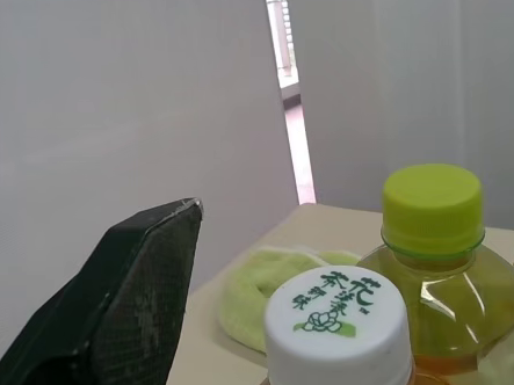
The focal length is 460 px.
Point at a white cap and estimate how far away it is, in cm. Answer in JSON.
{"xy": [340, 362], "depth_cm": 7.5}
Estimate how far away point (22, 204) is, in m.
0.511
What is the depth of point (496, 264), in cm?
14.6
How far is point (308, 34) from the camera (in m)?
0.840
